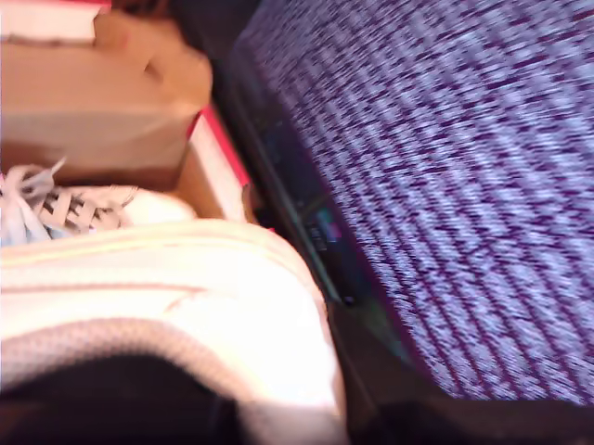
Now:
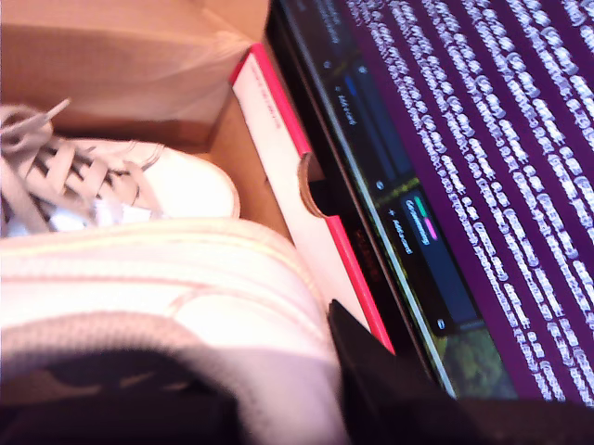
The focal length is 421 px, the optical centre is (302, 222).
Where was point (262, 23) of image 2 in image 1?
[208, 92]
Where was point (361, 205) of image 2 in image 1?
[289, 219]
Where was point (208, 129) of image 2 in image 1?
[173, 172]
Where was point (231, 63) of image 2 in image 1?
[186, 122]
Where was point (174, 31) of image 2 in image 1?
[141, 103]
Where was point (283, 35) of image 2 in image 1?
[224, 99]
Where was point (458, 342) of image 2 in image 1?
[362, 310]
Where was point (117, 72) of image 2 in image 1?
[99, 136]
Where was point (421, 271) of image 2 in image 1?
[334, 262]
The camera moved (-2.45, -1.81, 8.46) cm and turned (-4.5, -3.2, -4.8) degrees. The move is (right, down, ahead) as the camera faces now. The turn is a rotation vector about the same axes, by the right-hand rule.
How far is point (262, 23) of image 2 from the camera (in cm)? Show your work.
Same point in image 1: (208, 92)
Lens distortion: small
Corrected for the turn = (208, 92) rotated by (4.5, 3.2, 4.8) degrees = (243, 50)
Disparity in y = 50 - 23 = 27 px
Pixels from centre = 50 - 222 = -172 px
Depth = (focal length * move down - pixels from centre * move ahead) / disparity = (421 * (-1.81) - (-172) * 8.46) / 27 = (-762.01 - (-1455.12)) / 27 = 693.11 / 27 = 25.7 cm
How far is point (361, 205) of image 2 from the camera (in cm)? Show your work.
Same point in image 1: (289, 219)
Lens distortion: small
Corrected for the turn = (289, 219) rotated by (4.5, 3.2, 4.8) degrees = (314, 186)
Disparity in x = 314 - 361 = -47 px
Pixels from centre = 314 - 302 = 12 px
Depth = (focal length * move right - pixels from centre * move ahead) / disparity = (421 * (-2.45) - 12 * 8.46) / (-47) = (-1031.45 - 101.52) / (-47) = -1132.97 / (-47) = 24.1 cm
